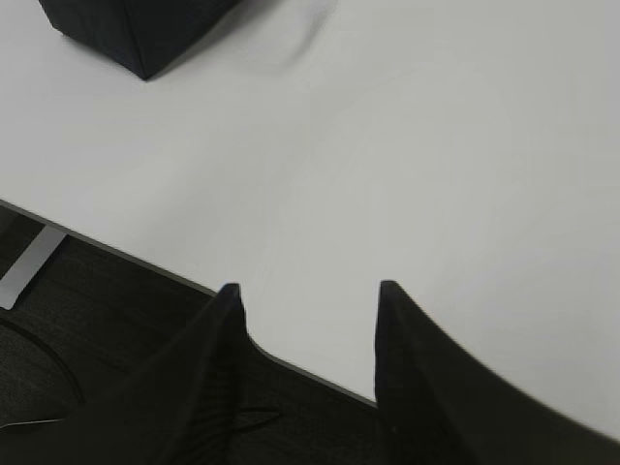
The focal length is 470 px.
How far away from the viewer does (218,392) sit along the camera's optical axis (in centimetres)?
8.8

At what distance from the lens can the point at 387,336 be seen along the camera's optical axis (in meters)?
0.102

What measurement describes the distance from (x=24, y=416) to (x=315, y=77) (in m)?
1.028

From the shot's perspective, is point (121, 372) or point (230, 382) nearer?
point (230, 382)

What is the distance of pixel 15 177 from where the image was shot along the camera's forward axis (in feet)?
1.269

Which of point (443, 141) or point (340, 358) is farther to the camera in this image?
point (443, 141)

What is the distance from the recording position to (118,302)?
1162 millimetres

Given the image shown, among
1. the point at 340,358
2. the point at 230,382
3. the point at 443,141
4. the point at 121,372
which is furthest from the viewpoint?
the point at 121,372

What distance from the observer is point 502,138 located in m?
0.417

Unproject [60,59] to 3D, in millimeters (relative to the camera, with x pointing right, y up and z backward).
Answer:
(-238, 148, -454)

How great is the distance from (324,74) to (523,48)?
20.1cm

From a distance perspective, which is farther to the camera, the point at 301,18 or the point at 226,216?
the point at 301,18

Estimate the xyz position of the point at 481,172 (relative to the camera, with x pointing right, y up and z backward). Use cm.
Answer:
(14.2, 3.5, -39.8)

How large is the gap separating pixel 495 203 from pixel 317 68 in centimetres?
20.8

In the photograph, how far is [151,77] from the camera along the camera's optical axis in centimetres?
44.6

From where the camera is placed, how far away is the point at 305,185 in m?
0.390

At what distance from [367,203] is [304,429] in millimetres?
830

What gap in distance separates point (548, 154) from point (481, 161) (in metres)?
0.059

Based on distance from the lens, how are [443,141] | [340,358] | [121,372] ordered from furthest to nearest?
[121,372]
[443,141]
[340,358]

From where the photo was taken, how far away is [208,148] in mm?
406

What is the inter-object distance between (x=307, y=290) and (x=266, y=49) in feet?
0.832

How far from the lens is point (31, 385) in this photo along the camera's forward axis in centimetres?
107.0

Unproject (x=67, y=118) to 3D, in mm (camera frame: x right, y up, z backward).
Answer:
(-214, 84, -418)
